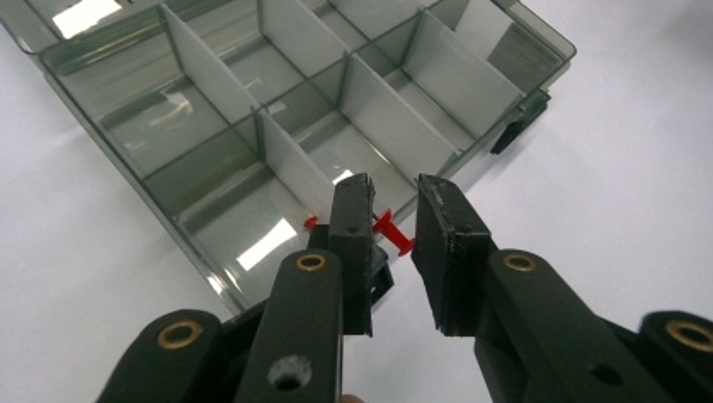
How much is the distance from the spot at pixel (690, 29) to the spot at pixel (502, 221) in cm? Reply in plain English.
The vector from the spot at pixel (690, 29) to the spot at pixel (502, 221) has a length of 24.5cm.
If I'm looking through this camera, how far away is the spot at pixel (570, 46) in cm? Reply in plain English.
Measured from the camera, the spot at pixel (570, 46) is 18.5cm away.
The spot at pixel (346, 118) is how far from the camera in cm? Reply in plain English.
The distance from the camera to the spot at pixel (346, 118) comes out to 19.1cm.
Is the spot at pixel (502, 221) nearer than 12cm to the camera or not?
no
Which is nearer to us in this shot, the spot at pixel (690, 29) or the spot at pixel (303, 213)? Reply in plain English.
Comparing how far the spot at pixel (690, 29) and the spot at pixel (303, 213) are from the camera, the nearer is the spot at pixel (303, 213).
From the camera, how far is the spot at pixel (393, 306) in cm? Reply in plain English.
Seen from the camera, the spot at pixel (393, 306) lies at a depth of 16.2cm.
